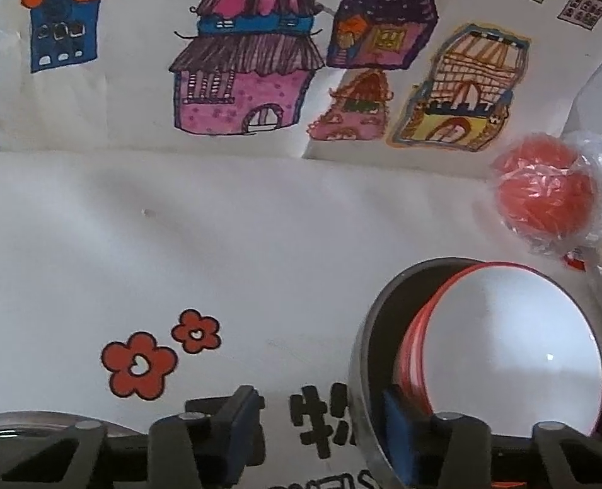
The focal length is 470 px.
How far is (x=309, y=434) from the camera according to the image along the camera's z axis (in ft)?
0.611

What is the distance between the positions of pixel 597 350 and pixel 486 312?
5.4 cm

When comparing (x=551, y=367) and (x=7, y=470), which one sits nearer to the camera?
(x=7, y=470)

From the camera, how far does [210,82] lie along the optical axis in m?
0.242

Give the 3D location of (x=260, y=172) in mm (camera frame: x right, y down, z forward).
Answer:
(-24, -43, 276)

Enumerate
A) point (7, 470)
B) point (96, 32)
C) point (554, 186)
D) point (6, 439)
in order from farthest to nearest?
point (554, 186) → point (96, 32) → point (6, 439) → point (7, 470)

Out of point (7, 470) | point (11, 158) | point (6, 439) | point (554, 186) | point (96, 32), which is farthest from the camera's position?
point (554, 186)

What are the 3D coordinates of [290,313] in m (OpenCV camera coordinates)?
(-0.005, 0.033, 0.222)

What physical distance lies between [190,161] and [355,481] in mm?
191

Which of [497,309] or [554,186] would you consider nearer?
[497,309]

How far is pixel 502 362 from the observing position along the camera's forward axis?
174mm

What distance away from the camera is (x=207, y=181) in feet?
0.851

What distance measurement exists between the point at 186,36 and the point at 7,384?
0.180 meters

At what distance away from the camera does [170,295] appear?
20.9cm

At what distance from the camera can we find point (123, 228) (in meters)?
0.224

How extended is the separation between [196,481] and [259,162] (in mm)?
228

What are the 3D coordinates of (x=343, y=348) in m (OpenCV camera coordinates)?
(0.020, 0.049, 0.218)

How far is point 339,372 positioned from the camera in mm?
210

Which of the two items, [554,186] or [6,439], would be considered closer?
[6,439]

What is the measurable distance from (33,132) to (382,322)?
0.214 meters

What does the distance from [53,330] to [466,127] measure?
27.3cm

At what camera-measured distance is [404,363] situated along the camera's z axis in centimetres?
16.1

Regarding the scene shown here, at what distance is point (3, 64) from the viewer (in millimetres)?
196
